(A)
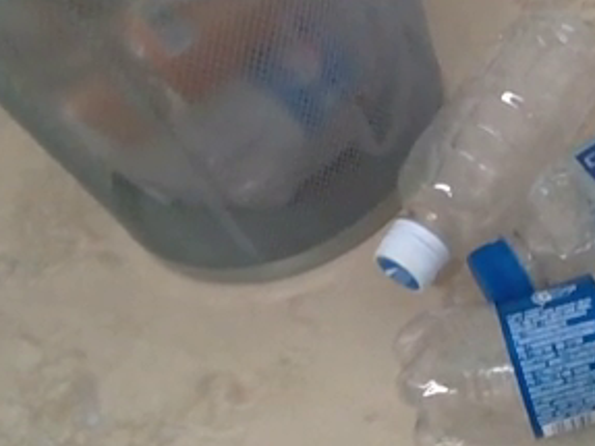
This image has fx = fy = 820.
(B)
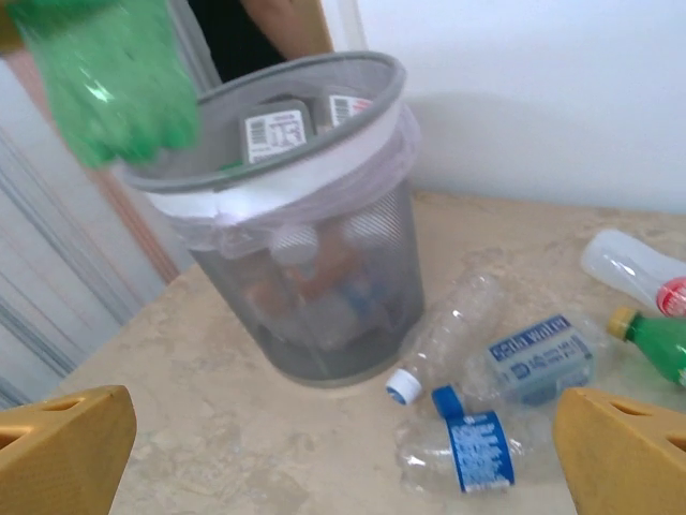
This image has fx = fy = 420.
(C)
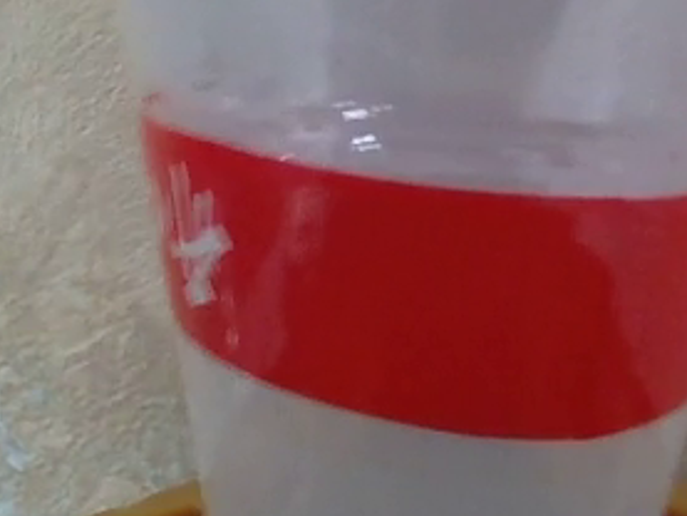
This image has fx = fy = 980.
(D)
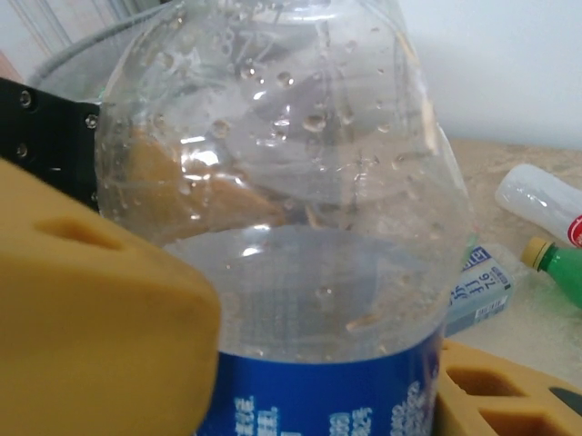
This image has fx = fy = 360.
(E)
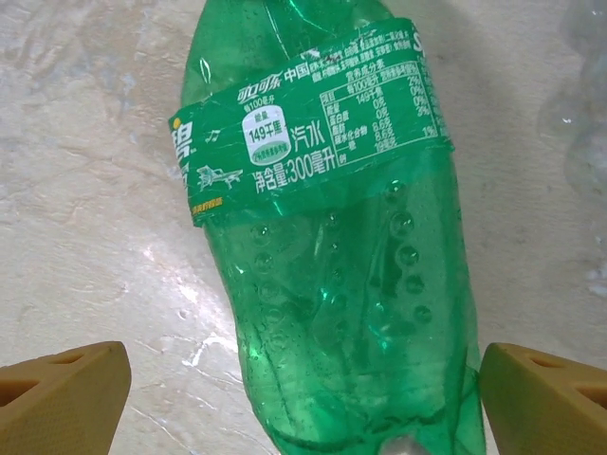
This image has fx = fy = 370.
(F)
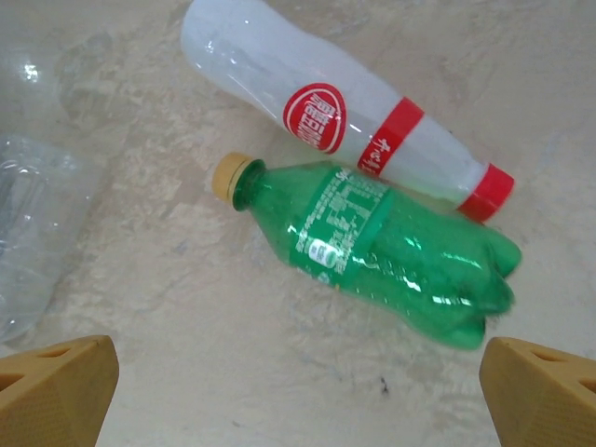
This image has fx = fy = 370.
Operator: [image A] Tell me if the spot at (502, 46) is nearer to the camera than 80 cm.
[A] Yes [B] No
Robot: [A] Yes
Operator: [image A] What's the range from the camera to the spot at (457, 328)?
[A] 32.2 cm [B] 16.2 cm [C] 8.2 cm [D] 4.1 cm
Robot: [A] 32.2 cm
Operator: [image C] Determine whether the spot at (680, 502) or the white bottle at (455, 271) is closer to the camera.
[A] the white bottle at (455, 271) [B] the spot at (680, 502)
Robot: [A] the white bottle at (455, 271)
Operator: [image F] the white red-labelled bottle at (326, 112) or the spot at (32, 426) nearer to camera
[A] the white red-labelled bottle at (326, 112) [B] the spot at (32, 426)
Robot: [B] the spot at (32, 426)
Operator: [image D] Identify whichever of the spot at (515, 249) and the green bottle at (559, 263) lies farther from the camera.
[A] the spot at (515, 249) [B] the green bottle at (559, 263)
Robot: [A] the spot at (515, 249)
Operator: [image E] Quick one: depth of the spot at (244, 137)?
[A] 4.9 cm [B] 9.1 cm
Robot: [B] 9.1 cm
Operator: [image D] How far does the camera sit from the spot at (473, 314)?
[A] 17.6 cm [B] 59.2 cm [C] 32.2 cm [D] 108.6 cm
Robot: [C] 32.2 cm
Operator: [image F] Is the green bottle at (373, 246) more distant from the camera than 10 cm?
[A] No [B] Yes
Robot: [B] Yes
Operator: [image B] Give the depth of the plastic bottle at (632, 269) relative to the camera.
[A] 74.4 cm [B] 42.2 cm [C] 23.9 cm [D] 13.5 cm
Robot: [B] 42.2 cm
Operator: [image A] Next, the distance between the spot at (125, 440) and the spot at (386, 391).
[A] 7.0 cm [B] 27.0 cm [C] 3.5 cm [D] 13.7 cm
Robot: [D] 13.7 cm
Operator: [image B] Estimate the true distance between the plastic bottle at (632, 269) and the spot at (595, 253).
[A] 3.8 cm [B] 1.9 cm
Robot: [A] 3.8 cm
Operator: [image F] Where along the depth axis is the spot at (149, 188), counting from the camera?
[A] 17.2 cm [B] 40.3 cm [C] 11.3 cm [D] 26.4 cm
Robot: [D] 26.4 cm
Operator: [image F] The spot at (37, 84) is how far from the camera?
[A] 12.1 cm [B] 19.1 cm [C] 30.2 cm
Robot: [C] 30.2 cm
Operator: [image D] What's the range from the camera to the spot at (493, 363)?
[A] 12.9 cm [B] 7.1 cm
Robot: [B] 7.1 cm
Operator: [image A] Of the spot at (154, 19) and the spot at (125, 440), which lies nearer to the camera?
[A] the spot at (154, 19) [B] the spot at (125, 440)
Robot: [A] the spot at (154, 19)
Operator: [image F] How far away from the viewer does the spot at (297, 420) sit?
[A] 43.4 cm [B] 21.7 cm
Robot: [B] 21.7 cm
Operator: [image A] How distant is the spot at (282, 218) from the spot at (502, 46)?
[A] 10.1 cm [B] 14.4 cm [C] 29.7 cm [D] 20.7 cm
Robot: [B] 14.4 cm
